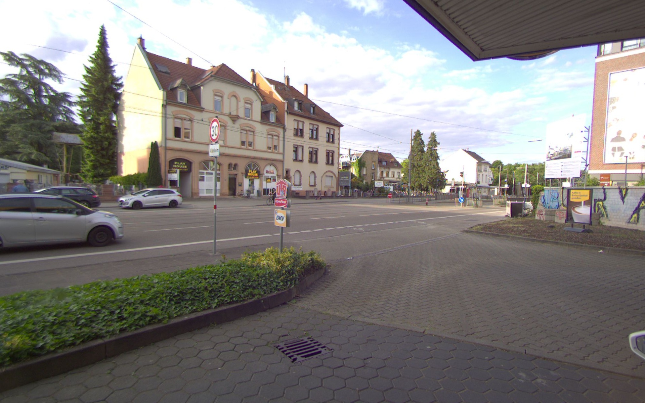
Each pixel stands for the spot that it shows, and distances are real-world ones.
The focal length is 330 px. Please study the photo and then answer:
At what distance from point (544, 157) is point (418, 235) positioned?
12232 millimetres

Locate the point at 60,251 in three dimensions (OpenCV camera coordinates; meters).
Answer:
(-6.56, 1.13, 8.21)

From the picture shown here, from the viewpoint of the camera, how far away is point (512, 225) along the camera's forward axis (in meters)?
13.2

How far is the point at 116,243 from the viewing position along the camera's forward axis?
9455 millimetres

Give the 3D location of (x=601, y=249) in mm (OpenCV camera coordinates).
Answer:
(7226, 1138, 8629)

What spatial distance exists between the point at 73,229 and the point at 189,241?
294 centimetres

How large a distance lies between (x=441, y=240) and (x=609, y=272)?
5001 mm

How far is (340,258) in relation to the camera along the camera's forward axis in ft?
26.9

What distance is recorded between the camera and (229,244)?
9.37 m

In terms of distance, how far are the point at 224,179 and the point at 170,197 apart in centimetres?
1246

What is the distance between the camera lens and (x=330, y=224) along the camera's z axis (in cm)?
1546

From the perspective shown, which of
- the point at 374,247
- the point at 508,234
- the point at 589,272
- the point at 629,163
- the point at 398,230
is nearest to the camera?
the point at 589,272

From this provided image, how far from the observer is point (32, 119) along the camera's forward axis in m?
59.2

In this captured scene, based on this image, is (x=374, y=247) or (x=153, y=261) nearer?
(x=153, y=261)

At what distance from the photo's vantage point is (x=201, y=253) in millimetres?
8204

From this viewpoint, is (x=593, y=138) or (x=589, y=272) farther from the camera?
(x=593, y=138)

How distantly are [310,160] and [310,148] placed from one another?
71.5 inches

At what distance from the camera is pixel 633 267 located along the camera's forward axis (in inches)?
260

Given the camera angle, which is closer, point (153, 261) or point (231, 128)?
point (153, 261)

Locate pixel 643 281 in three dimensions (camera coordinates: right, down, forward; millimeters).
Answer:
(5441, 1276, 5656)

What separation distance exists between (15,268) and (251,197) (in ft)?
103

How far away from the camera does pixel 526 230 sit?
1174 centimetres

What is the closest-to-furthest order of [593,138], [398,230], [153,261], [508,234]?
[153,261] → [508,234] → [398,230] → [593,138]
